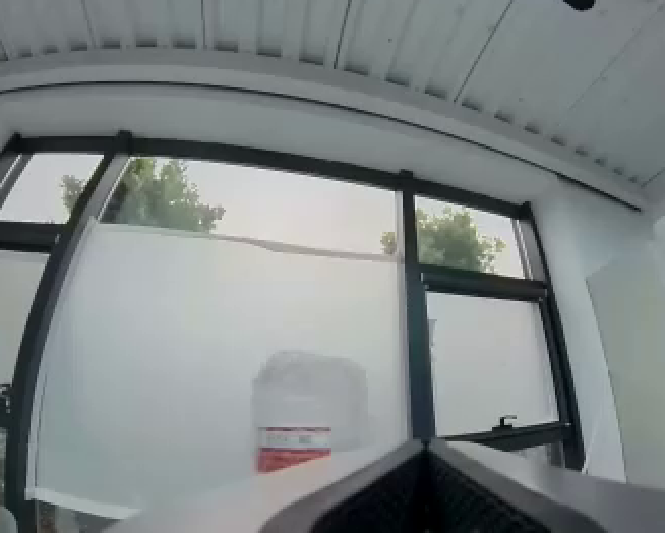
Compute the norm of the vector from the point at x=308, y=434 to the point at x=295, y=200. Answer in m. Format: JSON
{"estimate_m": 1.294}
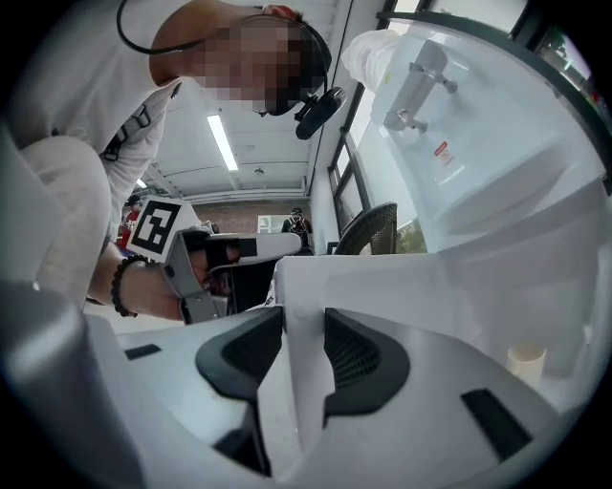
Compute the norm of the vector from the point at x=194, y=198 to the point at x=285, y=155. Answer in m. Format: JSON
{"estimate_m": 2.679}
